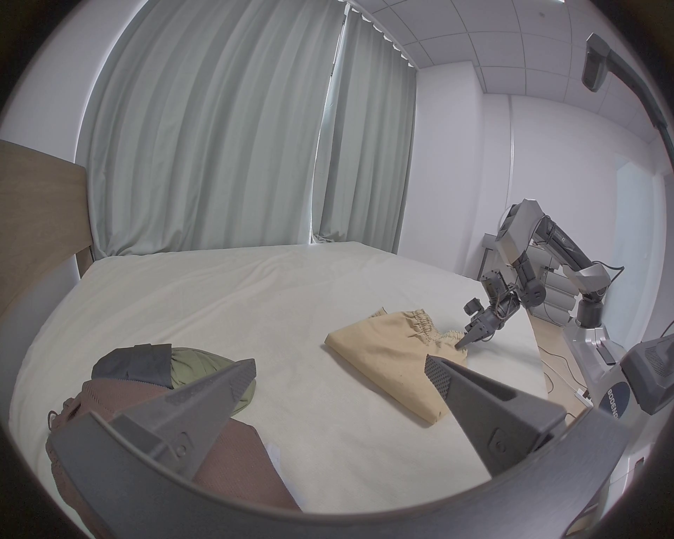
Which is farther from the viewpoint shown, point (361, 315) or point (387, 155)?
point (387, 155)

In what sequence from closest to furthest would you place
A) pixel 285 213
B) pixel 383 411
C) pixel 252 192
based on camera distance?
pixel 383 411, pixel 252 192, pixel 285 213

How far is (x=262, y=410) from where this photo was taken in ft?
0.68

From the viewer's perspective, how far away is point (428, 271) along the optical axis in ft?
3.47

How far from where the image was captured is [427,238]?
207.9cm

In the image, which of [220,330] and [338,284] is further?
[338,284]

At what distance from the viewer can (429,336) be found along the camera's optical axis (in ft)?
1.23

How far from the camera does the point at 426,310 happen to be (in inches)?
21.98

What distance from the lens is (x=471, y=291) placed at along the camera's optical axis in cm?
79.1

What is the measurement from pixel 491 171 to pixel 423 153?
3.261 ft

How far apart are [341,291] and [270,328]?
30.3 cm

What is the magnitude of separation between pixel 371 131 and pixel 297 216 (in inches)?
44.45

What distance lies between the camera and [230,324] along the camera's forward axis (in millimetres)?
369

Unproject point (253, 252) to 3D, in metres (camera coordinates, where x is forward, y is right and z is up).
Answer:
(1.010, -0.489, 0.104)

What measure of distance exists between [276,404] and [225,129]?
4.156ft

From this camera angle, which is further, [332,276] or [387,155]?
[387,155]

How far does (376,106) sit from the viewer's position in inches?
54.66

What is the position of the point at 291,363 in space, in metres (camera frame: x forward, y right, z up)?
(0.304, -0.083, -0.170)

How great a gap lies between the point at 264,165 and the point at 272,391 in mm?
1212

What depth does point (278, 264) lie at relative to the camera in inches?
32.50

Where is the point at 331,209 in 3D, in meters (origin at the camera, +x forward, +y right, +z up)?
(1.489, -0.042, 0.509)

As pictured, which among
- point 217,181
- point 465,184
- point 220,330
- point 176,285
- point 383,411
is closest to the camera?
point 383,411

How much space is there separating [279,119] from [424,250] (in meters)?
2.02
